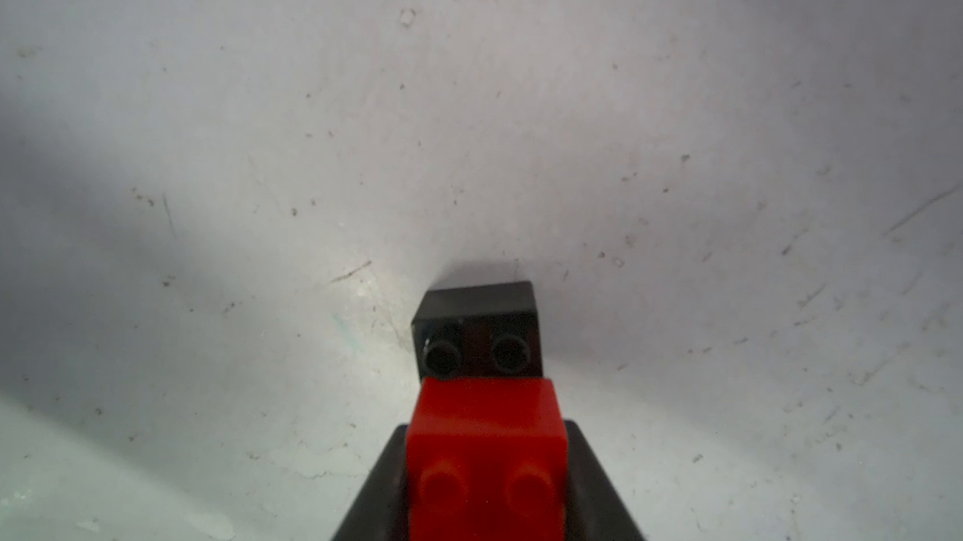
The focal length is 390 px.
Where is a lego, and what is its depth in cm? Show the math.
Location: (487, 429)
Endpoints: (408, 476), (565, 476)
Size in the image = 565 − 408 = 157 px
Real size ≈ 3.1 cm
Distance from the camera = focal length × real size / size in the image = 390 × 3.1 / 157 = 7.7 cm
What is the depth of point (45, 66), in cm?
10.3
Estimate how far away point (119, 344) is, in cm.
12.0
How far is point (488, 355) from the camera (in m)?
0.095
